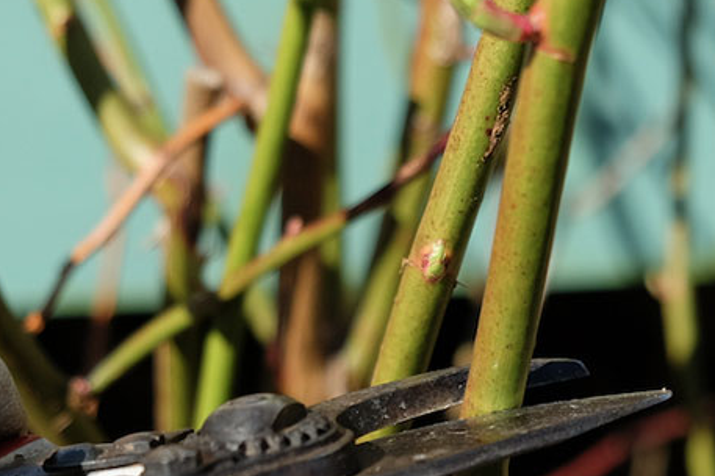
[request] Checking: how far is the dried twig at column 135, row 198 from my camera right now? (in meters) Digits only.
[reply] 0.451
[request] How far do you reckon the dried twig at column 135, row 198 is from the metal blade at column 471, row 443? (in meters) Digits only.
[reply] 0.148
